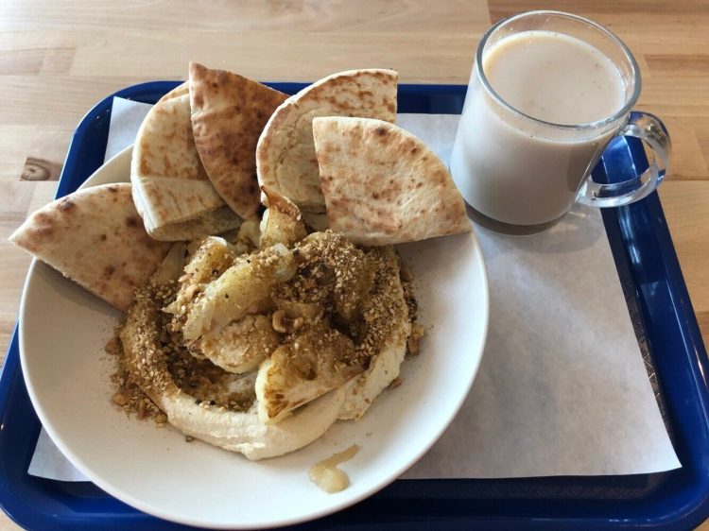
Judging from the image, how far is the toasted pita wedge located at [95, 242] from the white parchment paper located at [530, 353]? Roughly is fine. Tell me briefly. Around 230 mm, point to point.
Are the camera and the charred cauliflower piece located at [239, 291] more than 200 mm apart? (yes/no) Yes.
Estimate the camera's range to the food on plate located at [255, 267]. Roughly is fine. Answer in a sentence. It's about 414 mm away.
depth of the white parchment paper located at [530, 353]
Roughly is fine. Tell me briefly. About 472 mm.
